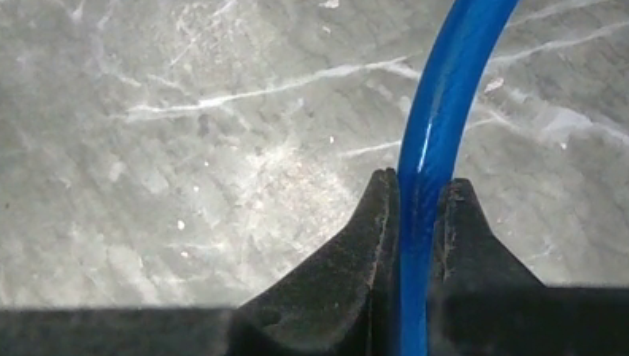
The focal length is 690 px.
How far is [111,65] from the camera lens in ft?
0.945

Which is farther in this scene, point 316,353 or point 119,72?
point 119,72

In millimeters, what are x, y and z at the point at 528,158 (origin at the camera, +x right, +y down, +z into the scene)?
(74, -6, 233)

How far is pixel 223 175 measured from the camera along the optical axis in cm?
27.4

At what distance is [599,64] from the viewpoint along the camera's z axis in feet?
0.726

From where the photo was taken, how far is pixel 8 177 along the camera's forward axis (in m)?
0.308

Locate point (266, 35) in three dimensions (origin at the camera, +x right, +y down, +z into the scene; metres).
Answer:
(-0.017, -0.054, 0.264)

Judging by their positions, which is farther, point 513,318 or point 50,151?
point 50,151

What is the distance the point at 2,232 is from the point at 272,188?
11.7 centimetres

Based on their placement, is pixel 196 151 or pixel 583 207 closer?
pixel 583 207

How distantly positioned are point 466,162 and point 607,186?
0.050 metres

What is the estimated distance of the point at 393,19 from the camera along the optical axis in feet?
0.808

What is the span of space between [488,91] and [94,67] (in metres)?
0.156

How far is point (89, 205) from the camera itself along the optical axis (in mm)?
296

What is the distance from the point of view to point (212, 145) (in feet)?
0.903

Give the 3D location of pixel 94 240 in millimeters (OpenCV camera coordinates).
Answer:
(-83, 23, 296)

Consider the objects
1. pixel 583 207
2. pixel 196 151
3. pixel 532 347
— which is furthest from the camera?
pixel 196 151

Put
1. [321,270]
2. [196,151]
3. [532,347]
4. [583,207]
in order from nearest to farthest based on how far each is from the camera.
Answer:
[532,347]
[321,270]
[583,207]
[196,151]

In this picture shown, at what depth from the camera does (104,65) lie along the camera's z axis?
29.0 cm

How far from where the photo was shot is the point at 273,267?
0.270 m

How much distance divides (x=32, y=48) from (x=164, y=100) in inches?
2.45

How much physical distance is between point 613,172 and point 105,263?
7.77 inches
